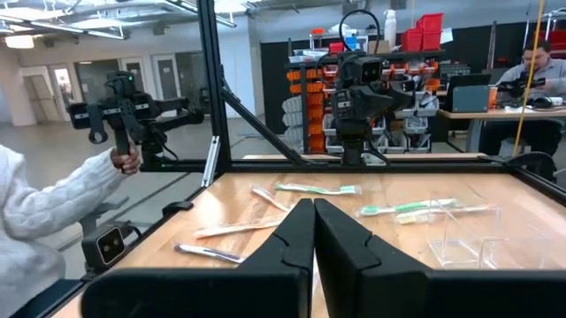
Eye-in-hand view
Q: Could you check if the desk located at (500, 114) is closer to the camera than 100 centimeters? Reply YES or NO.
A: NO.
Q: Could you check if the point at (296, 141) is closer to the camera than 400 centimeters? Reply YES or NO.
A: YES.
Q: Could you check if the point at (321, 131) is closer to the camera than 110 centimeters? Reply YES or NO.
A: NO.
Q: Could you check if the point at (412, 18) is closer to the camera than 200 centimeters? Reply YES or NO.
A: NO.
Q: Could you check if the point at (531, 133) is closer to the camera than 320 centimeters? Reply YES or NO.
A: YES.
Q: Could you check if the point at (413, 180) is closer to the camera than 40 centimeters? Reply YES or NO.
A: NO.
